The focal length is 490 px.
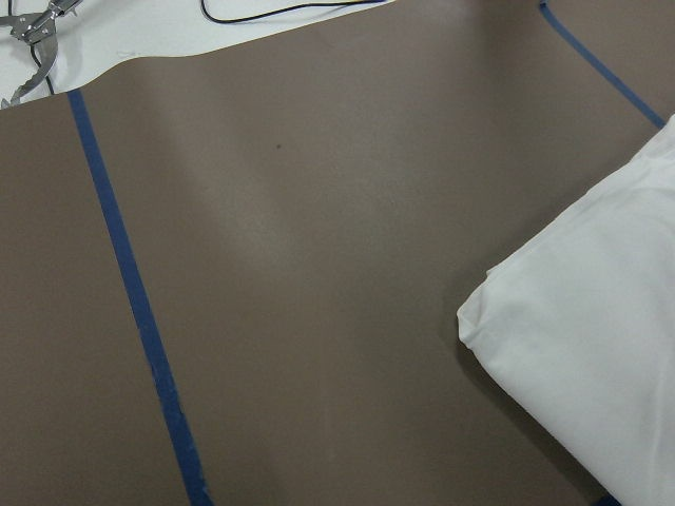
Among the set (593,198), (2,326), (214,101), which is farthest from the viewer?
(214,101)

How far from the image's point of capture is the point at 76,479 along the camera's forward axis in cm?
24.1

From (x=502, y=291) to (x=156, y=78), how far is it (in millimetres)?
297

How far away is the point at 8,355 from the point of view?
0.884 feet

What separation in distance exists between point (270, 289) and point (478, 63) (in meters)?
0.260

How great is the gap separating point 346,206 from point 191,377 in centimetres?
14.5

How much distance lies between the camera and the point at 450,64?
40.1 cm

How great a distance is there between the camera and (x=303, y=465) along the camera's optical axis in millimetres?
248

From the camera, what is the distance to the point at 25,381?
26.3 centimetres

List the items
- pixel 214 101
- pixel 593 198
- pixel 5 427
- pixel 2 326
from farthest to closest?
pixel 214 101 → pixel 593 198 → pixel 2 326 → pixel 5 427

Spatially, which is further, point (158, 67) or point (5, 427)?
point (158, 67)

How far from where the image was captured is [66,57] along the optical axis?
0.538m

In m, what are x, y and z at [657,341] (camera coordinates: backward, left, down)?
(-0.286, -0.187, 0.050)

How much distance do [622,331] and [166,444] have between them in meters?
0.263

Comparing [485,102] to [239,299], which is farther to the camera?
[485,102]

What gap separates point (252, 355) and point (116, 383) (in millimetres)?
74

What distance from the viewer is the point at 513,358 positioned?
10.90 inches

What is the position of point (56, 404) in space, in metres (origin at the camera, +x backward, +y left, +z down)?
(-0.258, 0.148, 0.078)

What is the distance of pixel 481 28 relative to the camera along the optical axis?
1.395 feet

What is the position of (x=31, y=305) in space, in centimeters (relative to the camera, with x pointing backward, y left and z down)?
(-28.5, 17.9, 2.9)

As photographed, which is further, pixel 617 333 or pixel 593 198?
pixel 593 198

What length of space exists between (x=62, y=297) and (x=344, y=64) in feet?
0.880

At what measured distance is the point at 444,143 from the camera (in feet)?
1.175
